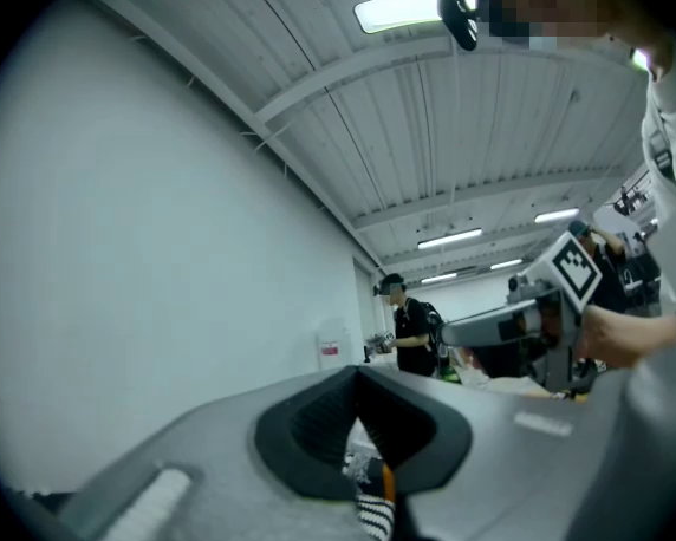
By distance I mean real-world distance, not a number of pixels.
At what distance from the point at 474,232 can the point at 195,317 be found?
12.550ft

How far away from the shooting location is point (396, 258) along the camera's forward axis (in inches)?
167.98

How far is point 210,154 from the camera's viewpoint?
97.3 centimetres

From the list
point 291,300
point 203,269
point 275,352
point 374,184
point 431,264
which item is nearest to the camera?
point 203,269

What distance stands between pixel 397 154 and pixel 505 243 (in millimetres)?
4249

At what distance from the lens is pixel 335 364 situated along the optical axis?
1.32 meters

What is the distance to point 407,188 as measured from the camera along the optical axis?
89.65 inches

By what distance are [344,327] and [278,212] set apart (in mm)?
1172

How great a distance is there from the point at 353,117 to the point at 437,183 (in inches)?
58.98

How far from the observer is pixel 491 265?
12.810 ft

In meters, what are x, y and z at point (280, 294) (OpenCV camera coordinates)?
(-0.435, 0.181, 1.313)

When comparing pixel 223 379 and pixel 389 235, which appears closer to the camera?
pixel 223 379

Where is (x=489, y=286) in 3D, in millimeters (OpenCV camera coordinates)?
(4110, 391, 3912)

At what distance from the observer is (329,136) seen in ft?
5.12

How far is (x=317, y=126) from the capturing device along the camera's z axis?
4.758 ft

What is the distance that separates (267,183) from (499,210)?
392.2 centimetres

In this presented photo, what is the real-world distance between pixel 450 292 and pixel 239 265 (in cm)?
502.2

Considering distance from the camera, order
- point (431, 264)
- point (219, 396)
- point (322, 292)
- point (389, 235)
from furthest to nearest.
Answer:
point (431, 264)
point (389, 235)
point (322, 292)
point (219, 396)

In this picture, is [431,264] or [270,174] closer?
[270,174]

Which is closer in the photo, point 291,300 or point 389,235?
point 291,300

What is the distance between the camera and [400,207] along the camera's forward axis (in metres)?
2.58

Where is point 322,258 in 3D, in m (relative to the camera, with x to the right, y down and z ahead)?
(-0.184, -0.145, 2.058)

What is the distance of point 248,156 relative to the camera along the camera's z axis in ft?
4.31
